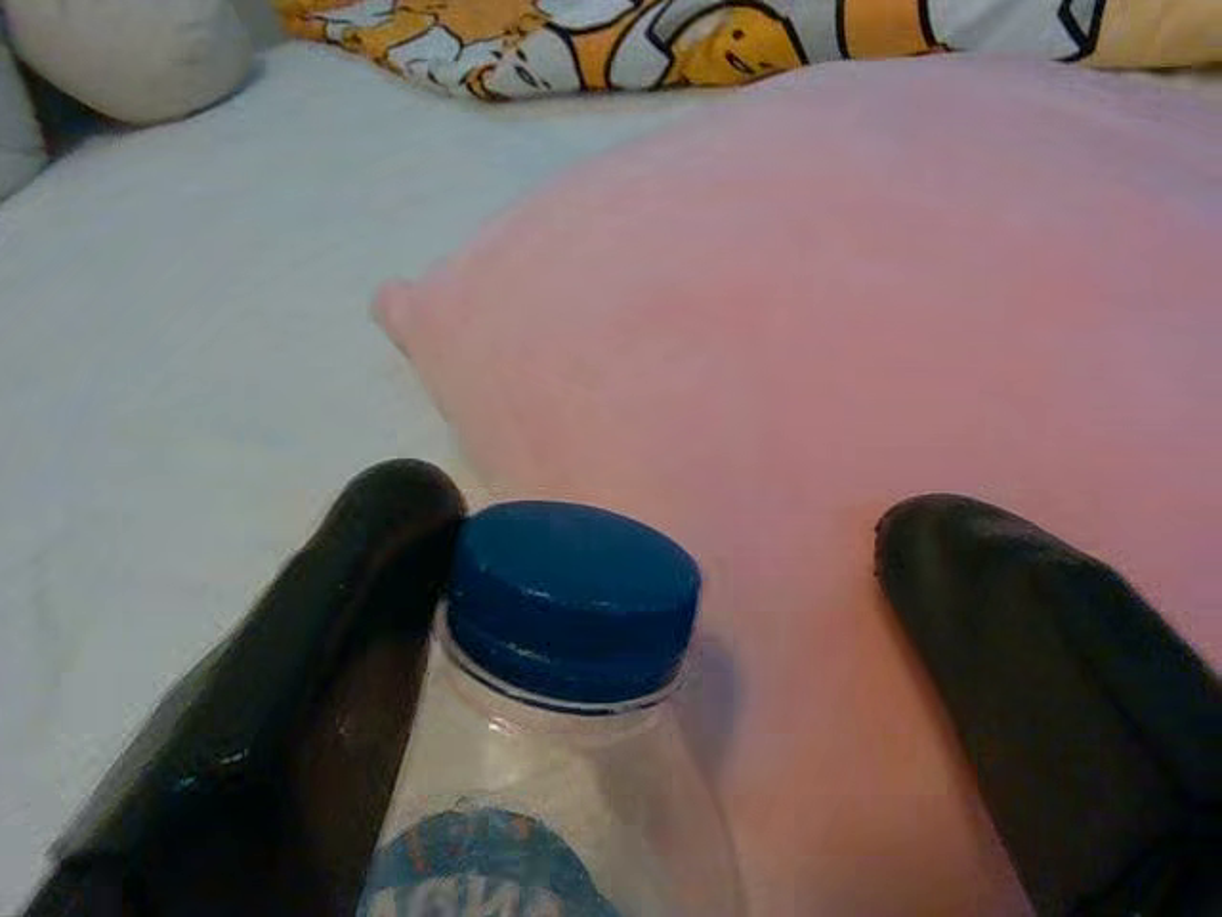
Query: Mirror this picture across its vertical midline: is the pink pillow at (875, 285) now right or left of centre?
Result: left
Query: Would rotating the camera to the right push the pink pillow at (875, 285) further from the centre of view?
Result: no
